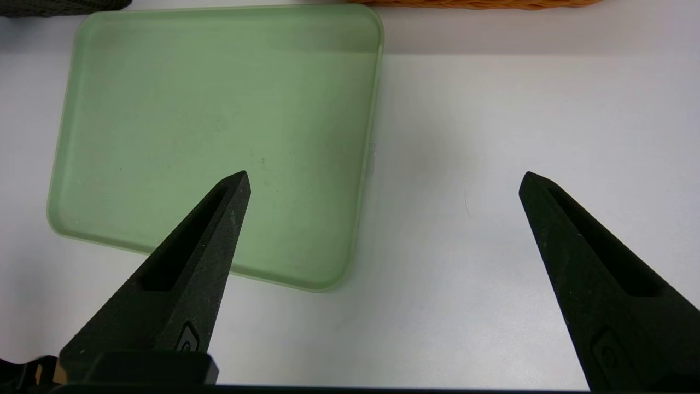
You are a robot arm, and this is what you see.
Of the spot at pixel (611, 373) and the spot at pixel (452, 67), the spot at pixel (611, 373) is higher.
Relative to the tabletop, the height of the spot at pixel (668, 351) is twenty-four centimetres.
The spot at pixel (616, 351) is twenty-three centimetres above the tabletop.
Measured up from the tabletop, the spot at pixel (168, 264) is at twenty-five centimetres.
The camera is thirty-one centimetres above the tabletop.
